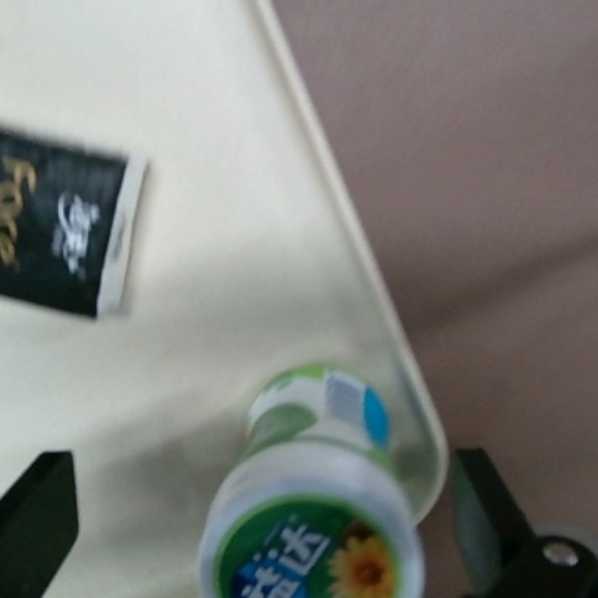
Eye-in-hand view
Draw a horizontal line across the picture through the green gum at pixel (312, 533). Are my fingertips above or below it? above
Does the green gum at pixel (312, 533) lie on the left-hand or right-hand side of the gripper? right
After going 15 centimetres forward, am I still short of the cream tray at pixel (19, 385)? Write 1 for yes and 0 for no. 0
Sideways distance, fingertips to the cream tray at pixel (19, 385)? 9.8 centimetres to the left
